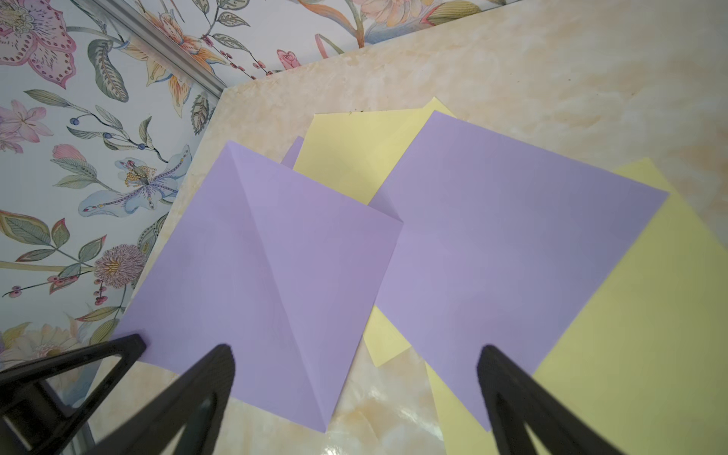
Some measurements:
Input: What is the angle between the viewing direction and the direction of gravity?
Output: 35 degrees
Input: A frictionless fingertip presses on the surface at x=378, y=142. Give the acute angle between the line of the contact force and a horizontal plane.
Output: 89 degrees
